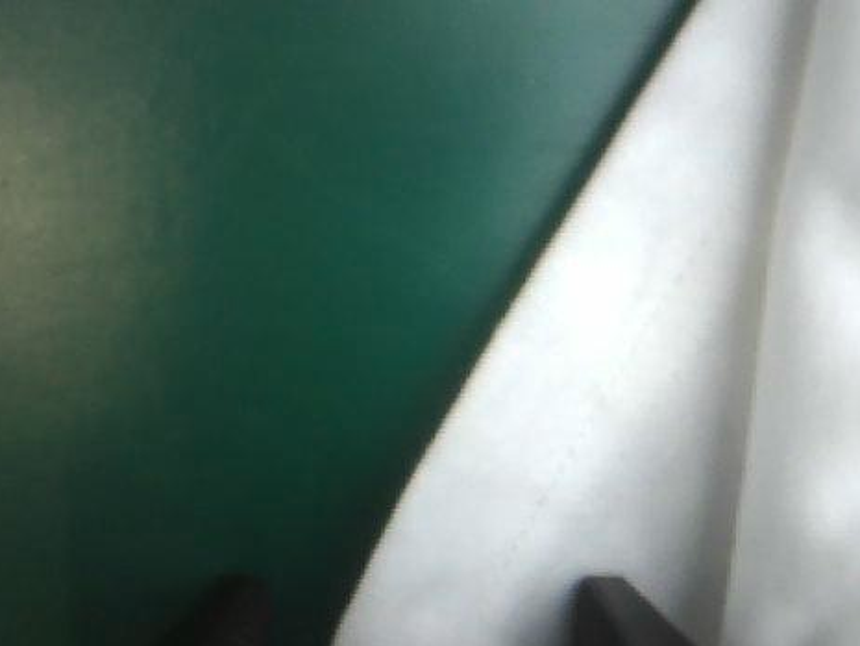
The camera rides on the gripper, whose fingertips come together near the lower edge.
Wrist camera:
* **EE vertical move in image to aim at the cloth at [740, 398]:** up
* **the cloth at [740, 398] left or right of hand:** right
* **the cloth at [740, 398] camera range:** 5 inches
